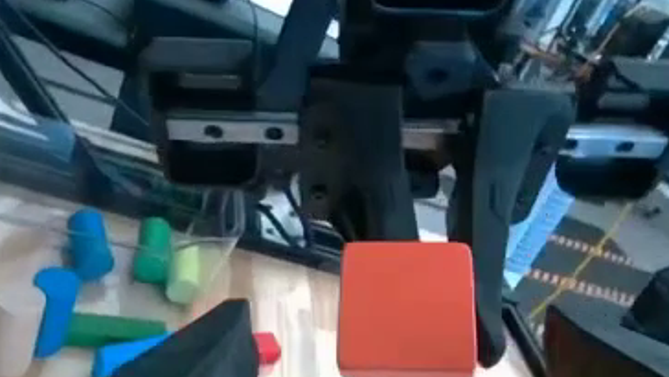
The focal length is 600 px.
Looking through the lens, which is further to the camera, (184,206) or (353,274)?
(184,206)

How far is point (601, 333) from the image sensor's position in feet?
0.285

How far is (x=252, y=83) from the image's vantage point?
194mm

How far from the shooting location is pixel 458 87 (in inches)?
7.75

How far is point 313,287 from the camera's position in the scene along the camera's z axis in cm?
64.2

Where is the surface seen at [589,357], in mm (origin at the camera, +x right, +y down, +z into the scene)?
(38, 26, 87)

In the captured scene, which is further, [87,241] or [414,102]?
[87,241]

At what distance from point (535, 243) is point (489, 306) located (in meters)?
2.105

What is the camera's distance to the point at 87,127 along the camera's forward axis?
648 mm

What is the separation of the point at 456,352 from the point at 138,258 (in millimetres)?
455

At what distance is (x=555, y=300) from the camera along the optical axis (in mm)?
2724

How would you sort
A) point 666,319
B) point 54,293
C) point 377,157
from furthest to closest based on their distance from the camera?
1. point 666,319
2. point 54,293
3. point 377,157

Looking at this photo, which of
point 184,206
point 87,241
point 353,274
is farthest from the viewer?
point 184,206

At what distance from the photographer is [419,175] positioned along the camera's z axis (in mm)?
223

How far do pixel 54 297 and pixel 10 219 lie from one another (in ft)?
0.491

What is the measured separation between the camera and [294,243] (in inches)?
26.24

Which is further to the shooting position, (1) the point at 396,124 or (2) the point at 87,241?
(2) the point at 87,241

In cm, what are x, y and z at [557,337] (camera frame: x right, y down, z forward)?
(3.8, 2.5, 9.9)

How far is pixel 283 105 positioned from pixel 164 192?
1.510 ft

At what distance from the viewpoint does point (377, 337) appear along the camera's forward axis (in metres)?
0.125

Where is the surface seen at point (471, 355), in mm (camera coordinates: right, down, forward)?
(28, 35, 121)

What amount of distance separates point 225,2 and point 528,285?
7.304 ft

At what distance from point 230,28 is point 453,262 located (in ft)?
2.656
